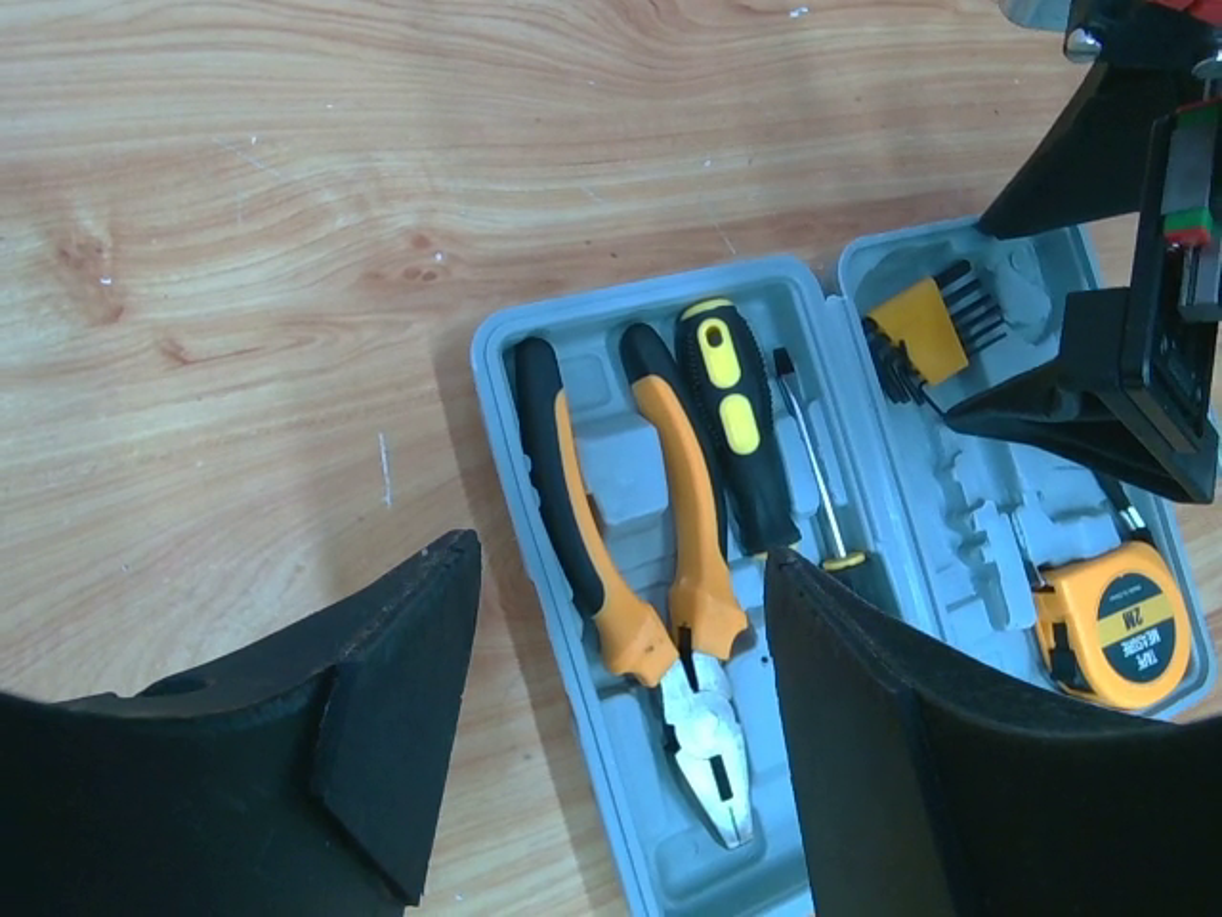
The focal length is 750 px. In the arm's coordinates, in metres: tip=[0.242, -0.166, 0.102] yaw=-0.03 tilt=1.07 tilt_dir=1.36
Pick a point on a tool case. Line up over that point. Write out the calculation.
Tool case: at (930, 497)
Spot straight below the gripper: (549, 567)
Offset right in the picture ≈ 0.143 m
Offset up in the picture ≈ 0.030 m
Picture right, in the arm's axes = (cos(yaw), sin(yaw)) = (cos(-0.03), sin(-0.03)) = (1.000, -0.030)
Picture up, in the arm's axes = (-sin(yaw), cos(yaw)) = (0.030, 1.000)
Move = offset right × picture right + offset up × picture up = 0.143 × (1.000, -0.030) + 0.030 × (0.030, 1.000) = (0.144, 0.026) m
Goal = tip + move = (0.242, -0.166) + (0.144, 0.026) = (0.386, -0.140) m
Distance to move = √(0.144² + 0.026²) = 0.146 m
Already lined up (within 0.02 m)? 0.146 ≥ 0.02, so no
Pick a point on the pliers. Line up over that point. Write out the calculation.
Pliers: at (676, 660)
Spot straight below the gripper: (549, 567)
Offset right in the picture ≈ 0.040 m
Offset up in the picture ≈ -0.026 m
Picture right, in the arm's axes = (cos(yaw), sin(yaw)) = (cos(-0.03), sin(-0.03)) = (1.000, -0.030)
Picture up, in the arm's axes = (-sin(yaw), cos(yaw)) = (0.030, 1.000)
Move = offset right × picture right + offset up × picture up = 0.040 × (1.000, -0.030) + (-0.026) × (0.030, 1.000) = (0.039, -0.027) m
Goal = tip + move = (0.242, -0.166) + (0.039, -0.027) = (0.281, -0.193) m
Distance to move = √(0.039² + (-0.027)²) = 0.047 m
Already lined up (within 0.02 m)? 0.047 ≥ 0.02, so no
